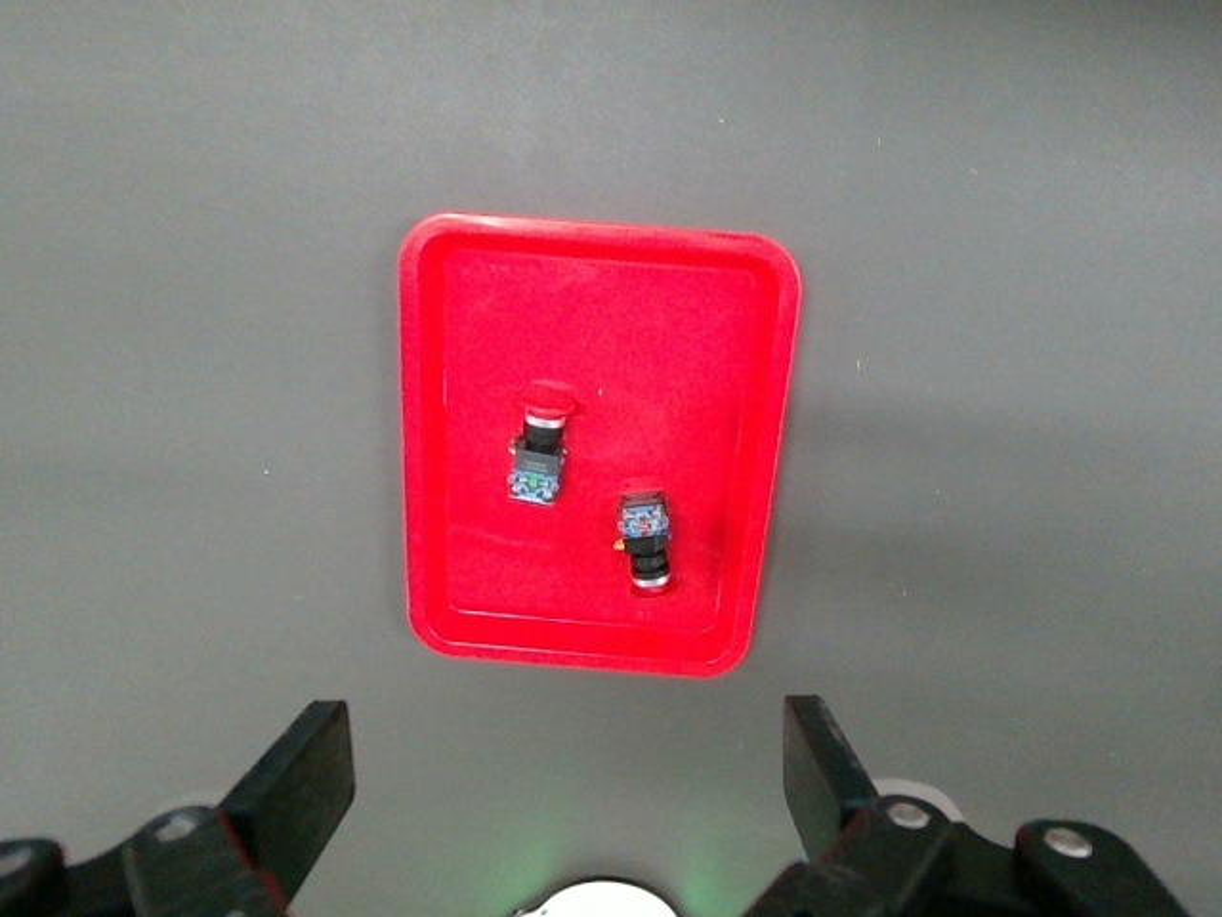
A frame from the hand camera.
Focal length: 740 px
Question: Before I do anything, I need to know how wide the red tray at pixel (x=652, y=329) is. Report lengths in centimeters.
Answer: Width-wise, the red tray at pixel (x=652, y=329) comes in at 26.6 cm.

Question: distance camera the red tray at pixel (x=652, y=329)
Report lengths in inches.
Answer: The range from the camera to the red tray at pixel (x=652, y=329) is 20.2 in.

